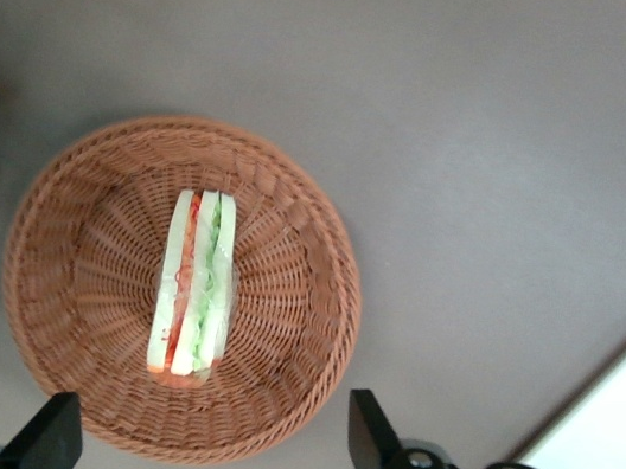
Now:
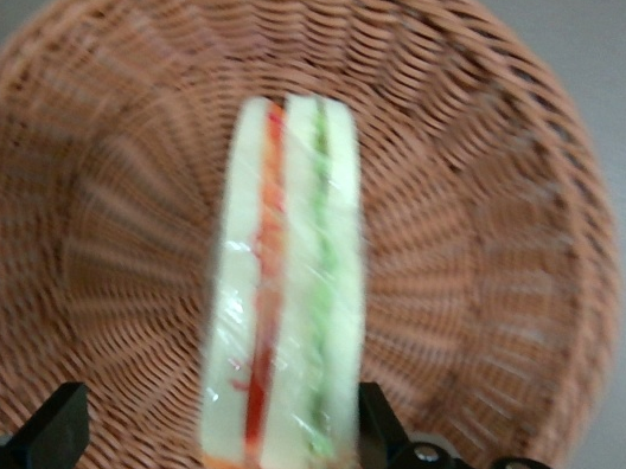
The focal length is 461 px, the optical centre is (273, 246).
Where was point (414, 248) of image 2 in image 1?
[274, 273]
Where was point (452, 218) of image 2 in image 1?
[294, 257]
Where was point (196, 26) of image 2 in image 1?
[155, 152]
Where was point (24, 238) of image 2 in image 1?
[53, 259]
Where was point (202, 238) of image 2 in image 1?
[155, 262]
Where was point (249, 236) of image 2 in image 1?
[174, 271]
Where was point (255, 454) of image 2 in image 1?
[169, 366]
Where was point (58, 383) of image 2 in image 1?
[69, 344]
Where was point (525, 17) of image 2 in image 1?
[337, 148]
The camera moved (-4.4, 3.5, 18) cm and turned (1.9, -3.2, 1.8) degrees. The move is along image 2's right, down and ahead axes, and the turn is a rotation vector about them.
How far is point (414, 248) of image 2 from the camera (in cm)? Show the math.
In image 1: (274, 273)
Lens distortion: small
Corrected for the turn = (274, 273) rotated by (-1.9, 3.2, -1.8) degrees = (301, 288)
Shift in x = 301 - 414 = -113 px
Pixels from centre = 301 - 273 = 28 px
Depth = (focal length · move right - pixels from centre · move ahead) / shift = (461 · (-4.4) - 28 · 18) / (-113) = (-2028.4 - 504) / (-113) = -2532.4 / (-113) = 22.4 cm
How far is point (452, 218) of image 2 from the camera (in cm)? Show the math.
In image 1: (294, 257)
Lens distortion: small
Corrected for the turn = (294, 257) rotated by (-1.9, 3.2, -1.8) degrees = (321, 271)
Shift in x = 321 - 452 = -131 px
Pixels from centre = 321 - 273 = 48 px
Depth = (focal length · move right - pixels from centre · move ahead) / shift = (461 · (-4.4) - 48 · 18) / (-131) = (-2028.4 - 864) / (-131) = -2892.4 / (-131) = 22.1 cm
